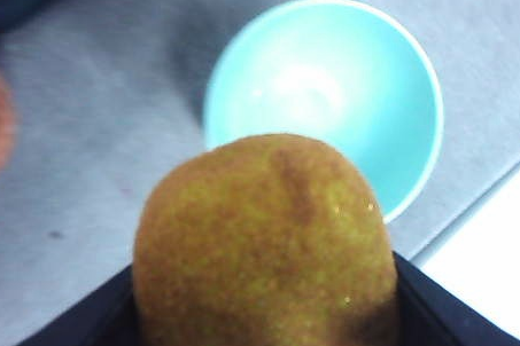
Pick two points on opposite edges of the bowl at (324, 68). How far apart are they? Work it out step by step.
Real span ≈ 12.7 cm
Edges: (223, 50), (441, 139)
Span in pixels = √((441 − 223)² + (139 − 50)²) = 235 px
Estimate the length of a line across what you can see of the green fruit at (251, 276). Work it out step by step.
Real span ≈ 4.9 cm
Edges: (134, 276), (395, 276)
Span in pixels = 395 − 134 = 261 px
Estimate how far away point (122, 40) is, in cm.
29.3
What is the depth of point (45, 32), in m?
0.285
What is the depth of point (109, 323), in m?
0.093
